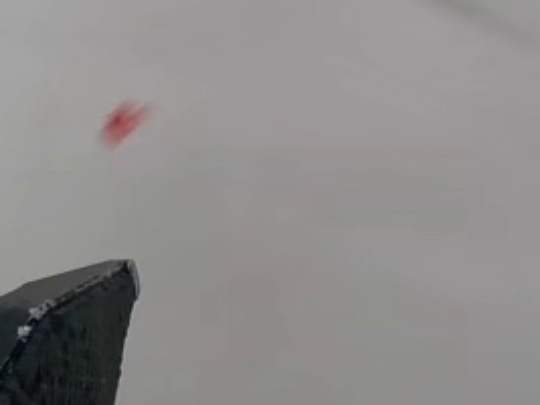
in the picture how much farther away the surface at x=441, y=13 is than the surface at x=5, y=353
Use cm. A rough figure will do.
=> approximately 20 cm
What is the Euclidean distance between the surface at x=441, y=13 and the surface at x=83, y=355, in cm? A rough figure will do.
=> approximately 22 cm
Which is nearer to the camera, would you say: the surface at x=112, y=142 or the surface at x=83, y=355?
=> the surface at x=83, y=355
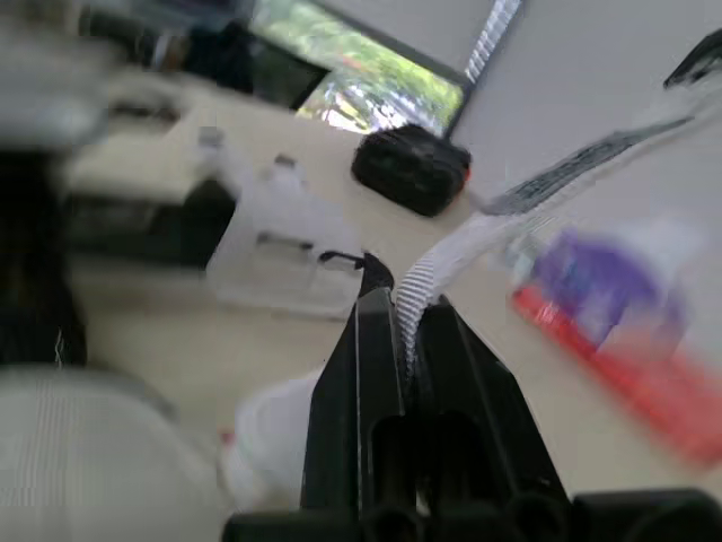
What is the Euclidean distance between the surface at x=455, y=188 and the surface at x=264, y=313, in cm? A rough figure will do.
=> approximately 37 cm
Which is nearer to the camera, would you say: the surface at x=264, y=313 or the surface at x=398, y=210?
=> the surface at x=264, y=313
